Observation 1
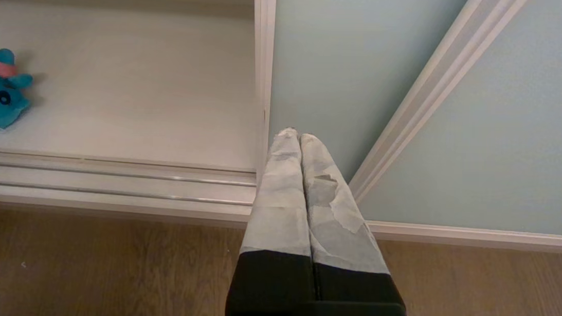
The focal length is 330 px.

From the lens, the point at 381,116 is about 41.0 cm away.
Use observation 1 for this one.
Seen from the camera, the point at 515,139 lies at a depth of 37.7 cm.
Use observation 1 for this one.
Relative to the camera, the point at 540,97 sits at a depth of 31.4 cm.
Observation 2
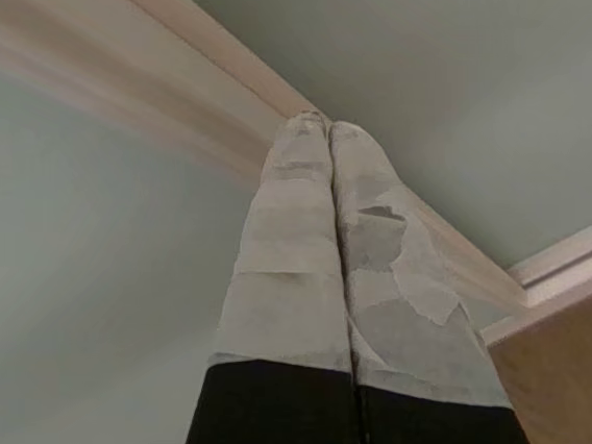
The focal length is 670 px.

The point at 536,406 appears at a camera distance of 76.7 cm.
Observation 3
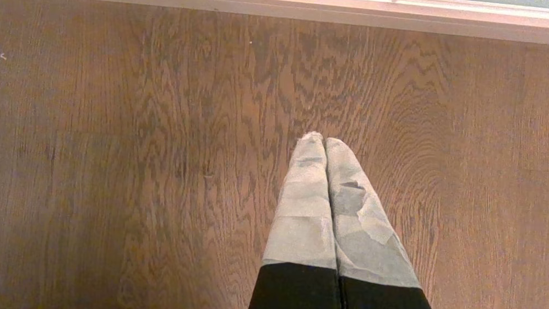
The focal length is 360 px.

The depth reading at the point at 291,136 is 60.9 cm.
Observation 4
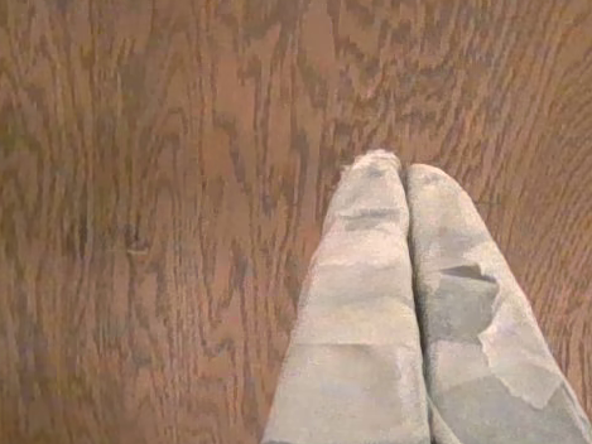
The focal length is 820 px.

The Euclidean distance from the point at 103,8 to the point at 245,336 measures 26.7 cm.
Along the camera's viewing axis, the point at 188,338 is 60.5 cm out.
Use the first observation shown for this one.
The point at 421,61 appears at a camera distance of 32.5 cm.
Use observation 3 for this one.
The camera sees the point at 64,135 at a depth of 61.5 cm.
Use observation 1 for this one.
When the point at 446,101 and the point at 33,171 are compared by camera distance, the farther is the point at 33,171.
